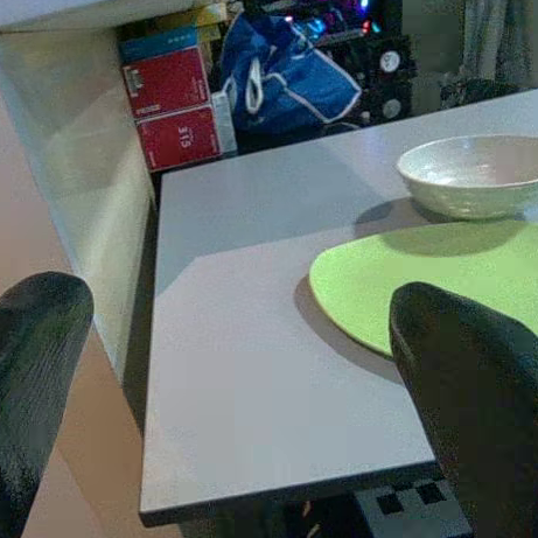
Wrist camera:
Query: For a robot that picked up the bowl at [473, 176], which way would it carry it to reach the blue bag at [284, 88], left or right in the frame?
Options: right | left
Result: left
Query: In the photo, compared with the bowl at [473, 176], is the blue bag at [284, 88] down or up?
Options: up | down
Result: up
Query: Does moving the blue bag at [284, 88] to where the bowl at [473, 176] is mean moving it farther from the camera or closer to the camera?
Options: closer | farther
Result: closer
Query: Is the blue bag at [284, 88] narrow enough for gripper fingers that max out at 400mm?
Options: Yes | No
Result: Yes
